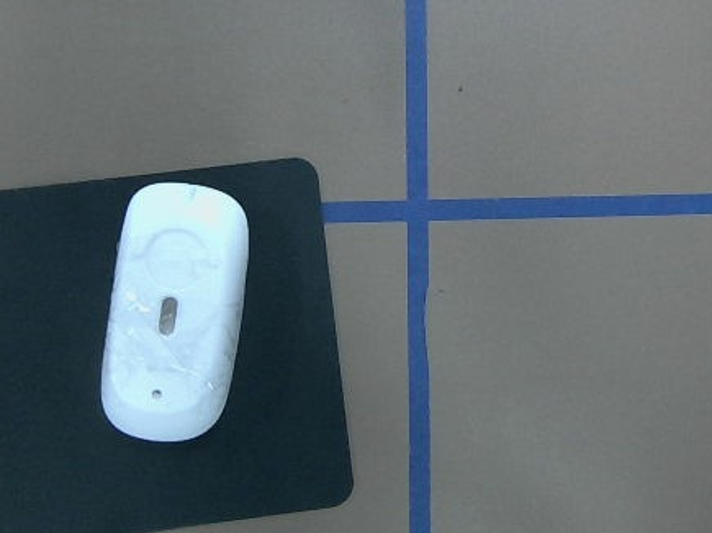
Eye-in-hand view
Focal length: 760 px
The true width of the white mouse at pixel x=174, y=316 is 5.4 cm.
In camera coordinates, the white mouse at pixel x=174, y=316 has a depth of 31.6 cm.
